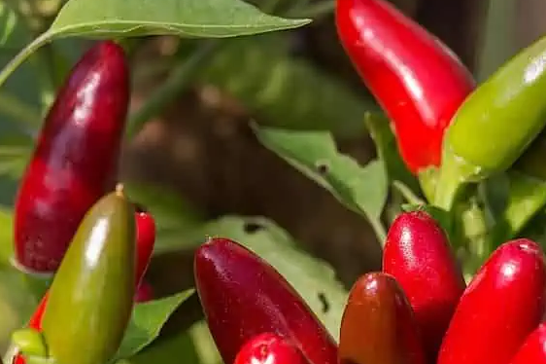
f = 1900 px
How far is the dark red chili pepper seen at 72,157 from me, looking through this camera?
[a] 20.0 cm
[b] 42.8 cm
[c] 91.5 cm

[b] 42.8 cm

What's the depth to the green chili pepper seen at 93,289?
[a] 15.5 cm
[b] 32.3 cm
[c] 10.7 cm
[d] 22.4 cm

[b] 32.3 cm

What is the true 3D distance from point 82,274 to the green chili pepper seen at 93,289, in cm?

0.3 cm

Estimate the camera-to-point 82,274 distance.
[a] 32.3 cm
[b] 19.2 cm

[a] 32.3 cm

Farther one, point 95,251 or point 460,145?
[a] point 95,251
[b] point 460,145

[b] point 460,145

